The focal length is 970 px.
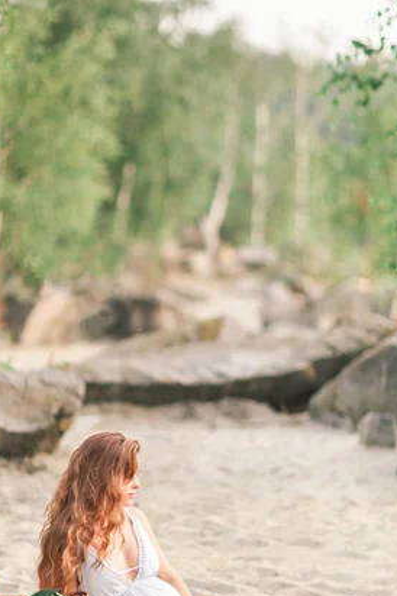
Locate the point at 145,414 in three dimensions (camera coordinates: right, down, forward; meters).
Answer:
(-0.68, 1.49, 12.42)

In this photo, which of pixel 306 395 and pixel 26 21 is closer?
pixel 306 395

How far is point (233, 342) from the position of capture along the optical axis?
13.9 meters

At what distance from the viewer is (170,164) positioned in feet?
93.9

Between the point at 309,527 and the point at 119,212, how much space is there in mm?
20094

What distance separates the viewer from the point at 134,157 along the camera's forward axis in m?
27.9

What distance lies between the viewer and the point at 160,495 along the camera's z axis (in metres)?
8.84

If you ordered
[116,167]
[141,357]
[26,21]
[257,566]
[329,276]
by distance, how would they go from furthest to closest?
1. [329,276]
2. [116,167]
3. [26,21]
4. [141,357]
5. [257,566]

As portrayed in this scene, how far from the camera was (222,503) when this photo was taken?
8635mm

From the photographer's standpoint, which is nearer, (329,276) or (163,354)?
(163,354)

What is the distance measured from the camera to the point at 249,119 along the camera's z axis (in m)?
42.4

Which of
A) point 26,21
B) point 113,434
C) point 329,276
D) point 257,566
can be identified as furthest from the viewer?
point 329,276

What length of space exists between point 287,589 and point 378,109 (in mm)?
21458

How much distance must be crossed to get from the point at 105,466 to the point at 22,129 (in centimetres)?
1472

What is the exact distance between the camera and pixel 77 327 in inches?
773

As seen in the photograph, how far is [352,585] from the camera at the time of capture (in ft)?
21.4

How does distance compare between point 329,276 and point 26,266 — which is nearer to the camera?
point 26,266

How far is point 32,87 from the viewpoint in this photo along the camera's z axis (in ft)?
59.2

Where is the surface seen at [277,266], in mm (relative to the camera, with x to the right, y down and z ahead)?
(2885, -1161, 35705)

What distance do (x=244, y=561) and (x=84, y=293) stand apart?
45.8 ft

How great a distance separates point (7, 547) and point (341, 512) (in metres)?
3.05

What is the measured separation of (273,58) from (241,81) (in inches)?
63.7

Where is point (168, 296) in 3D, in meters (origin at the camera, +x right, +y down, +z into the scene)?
(-0.63, -0.03, 20.77)
